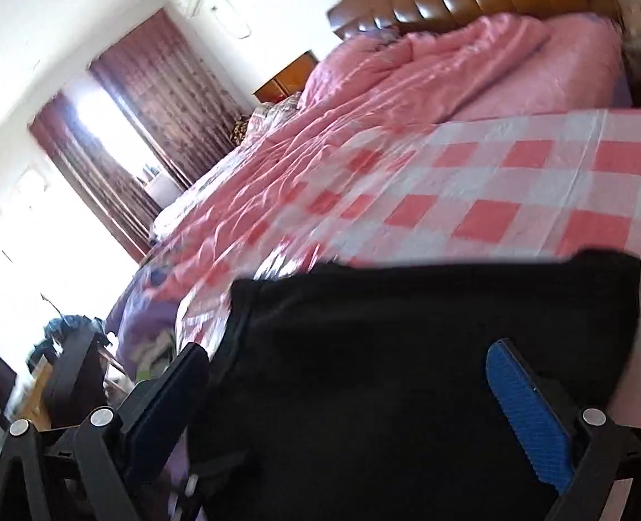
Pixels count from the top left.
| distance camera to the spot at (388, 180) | 50.0 cm |
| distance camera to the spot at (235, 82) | 371.7 cm |
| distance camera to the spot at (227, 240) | 80.5 cm |
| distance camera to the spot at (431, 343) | 19.3 cm |
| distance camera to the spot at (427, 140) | 50.9 cm |
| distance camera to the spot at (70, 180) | 314.9 cm |
